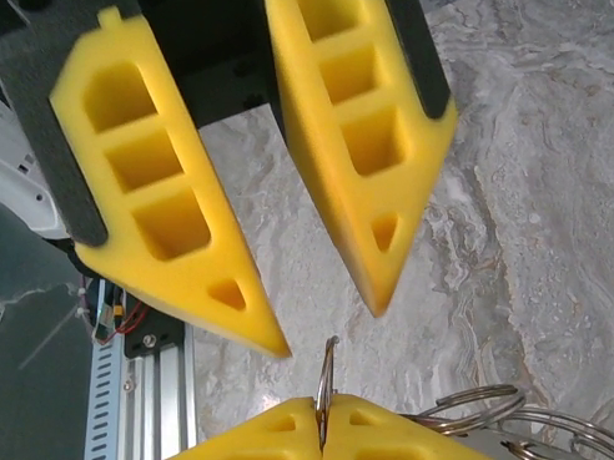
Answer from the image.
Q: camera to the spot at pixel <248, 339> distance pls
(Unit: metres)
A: 0.083
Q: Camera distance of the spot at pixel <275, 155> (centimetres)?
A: 62.2
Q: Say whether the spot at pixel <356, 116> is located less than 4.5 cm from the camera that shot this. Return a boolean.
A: False
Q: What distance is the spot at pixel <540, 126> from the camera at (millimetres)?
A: 502
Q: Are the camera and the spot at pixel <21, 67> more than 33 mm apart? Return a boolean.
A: True
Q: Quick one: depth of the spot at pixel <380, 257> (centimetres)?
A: 8.6
